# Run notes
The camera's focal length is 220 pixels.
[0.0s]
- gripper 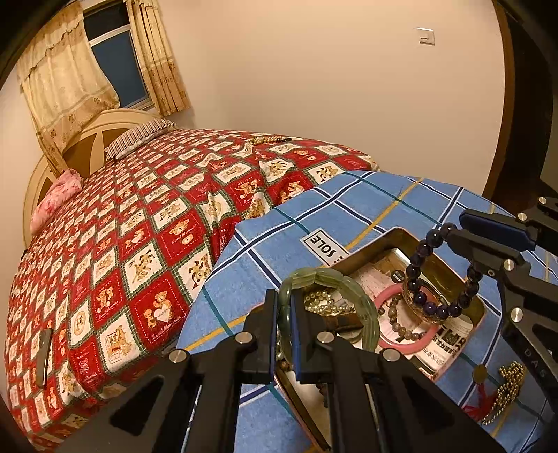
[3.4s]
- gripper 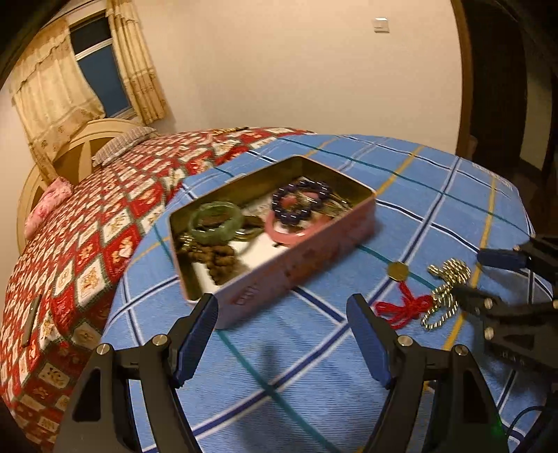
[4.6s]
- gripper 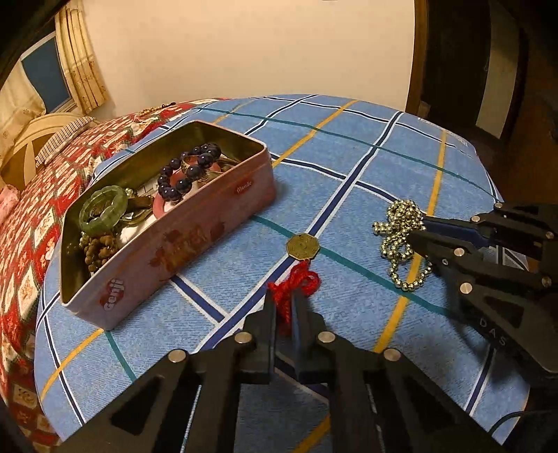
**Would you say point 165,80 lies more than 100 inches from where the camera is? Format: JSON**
{"value": false}

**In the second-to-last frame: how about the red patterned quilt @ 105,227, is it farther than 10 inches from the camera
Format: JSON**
{"value": true}

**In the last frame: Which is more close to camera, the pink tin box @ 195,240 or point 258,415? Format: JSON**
{"value": "point 258,415"}

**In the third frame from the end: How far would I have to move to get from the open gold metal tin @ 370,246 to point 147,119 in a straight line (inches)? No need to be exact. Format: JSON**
{"value_in": 81}

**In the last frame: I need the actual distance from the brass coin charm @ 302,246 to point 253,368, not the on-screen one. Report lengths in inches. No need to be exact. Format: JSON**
{"value_in": 4}

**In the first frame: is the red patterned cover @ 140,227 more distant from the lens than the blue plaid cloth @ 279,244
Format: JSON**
{"value": true}

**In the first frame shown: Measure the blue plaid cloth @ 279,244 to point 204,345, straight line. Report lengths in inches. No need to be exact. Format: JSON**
{"value_in": 6}

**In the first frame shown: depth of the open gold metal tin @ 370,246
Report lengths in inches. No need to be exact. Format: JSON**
{"value_in": 8}

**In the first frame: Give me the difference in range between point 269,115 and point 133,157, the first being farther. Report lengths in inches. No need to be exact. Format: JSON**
{"value_in": 23}

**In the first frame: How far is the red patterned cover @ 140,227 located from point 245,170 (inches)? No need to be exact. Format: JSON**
{"value_in": 11}

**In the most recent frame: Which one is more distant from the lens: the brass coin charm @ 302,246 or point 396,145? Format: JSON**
{"value": "point 396,145"}

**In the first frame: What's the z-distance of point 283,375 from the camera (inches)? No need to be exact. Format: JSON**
{"value_in": 7}

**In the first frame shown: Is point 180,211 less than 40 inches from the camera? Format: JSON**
{"value": true}

